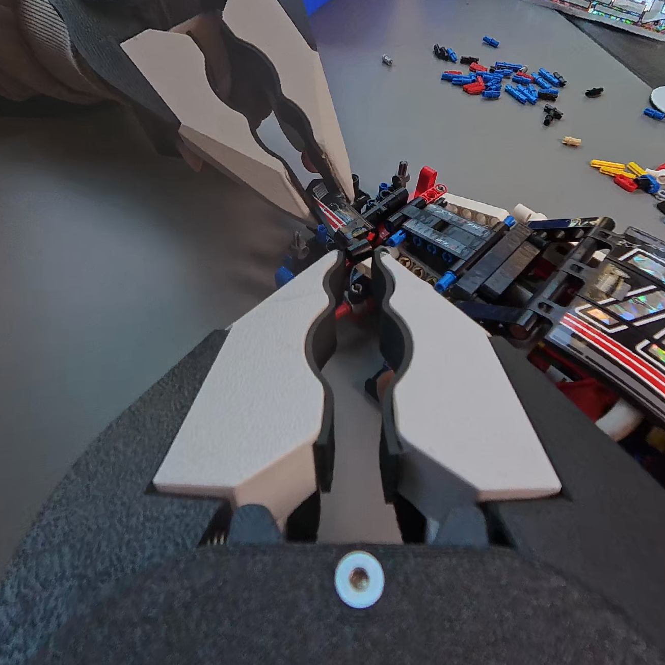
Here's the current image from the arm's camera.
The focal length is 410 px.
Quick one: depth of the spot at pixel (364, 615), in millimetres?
50 millimetres.
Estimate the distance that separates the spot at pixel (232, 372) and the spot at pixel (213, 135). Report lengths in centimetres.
Best guess: 11.3 centimetres.
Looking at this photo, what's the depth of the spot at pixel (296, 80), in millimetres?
The camera is 160 millimetres from the spot at pixel (296, 80).
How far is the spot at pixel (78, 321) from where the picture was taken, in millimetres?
About 206 millimetres from the camera.
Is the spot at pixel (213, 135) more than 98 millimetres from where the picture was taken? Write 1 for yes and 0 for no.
1
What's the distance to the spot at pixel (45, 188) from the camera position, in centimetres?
About 24.9 centimetres from the camera.
